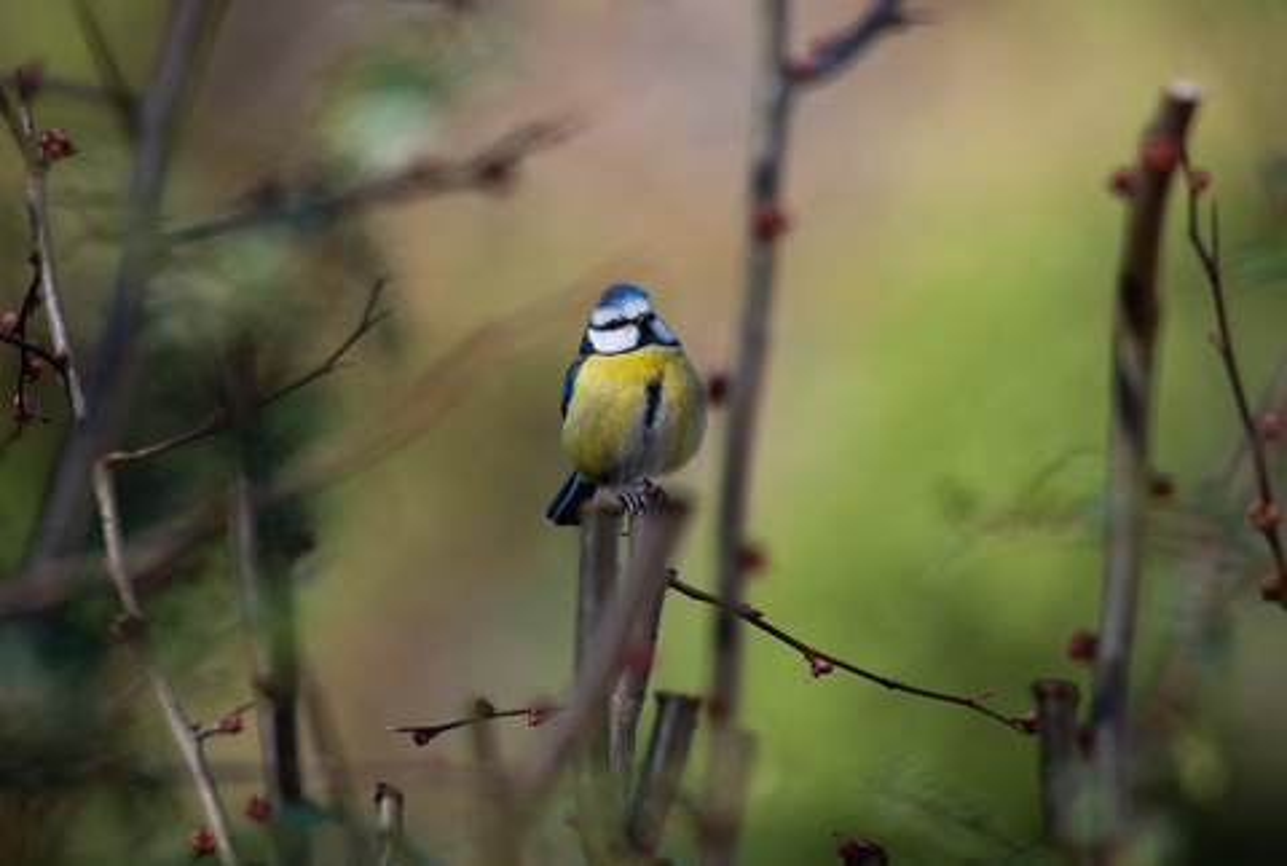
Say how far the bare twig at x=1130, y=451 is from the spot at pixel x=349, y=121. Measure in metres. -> 0.48 m.
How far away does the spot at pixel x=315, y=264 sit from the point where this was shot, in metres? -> 1.29 m.
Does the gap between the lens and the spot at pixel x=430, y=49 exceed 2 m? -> No.
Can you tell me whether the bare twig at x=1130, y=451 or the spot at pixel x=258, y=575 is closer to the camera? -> The bare twig at x=1130, y=451.
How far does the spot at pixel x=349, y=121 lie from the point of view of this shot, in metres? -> 1.27 m.
